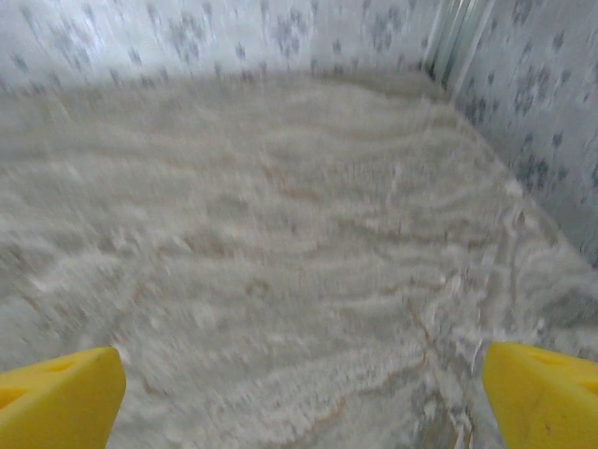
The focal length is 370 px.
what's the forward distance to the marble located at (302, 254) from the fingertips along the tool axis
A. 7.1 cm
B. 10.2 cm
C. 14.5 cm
C.
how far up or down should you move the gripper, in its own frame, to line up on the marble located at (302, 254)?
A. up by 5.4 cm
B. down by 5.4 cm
B.
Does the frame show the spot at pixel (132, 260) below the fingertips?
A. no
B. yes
A.
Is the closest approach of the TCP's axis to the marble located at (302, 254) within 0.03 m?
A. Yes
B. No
B.
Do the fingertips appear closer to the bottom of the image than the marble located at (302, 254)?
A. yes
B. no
A.
